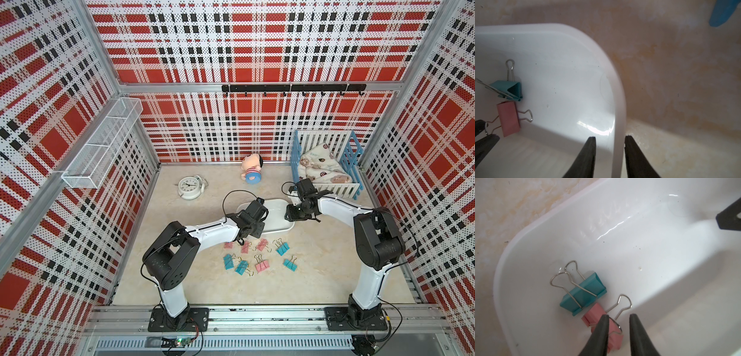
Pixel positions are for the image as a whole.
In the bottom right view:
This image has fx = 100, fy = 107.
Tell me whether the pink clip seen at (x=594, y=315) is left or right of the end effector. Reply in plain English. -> Left, no doubt.
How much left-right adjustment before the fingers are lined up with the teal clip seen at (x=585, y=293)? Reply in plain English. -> Just about 4.2 cm to the left.
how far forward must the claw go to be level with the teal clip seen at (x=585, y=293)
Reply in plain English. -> 3.8 cm ahead.
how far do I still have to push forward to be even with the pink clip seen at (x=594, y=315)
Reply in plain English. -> Something like 2.4 cm.
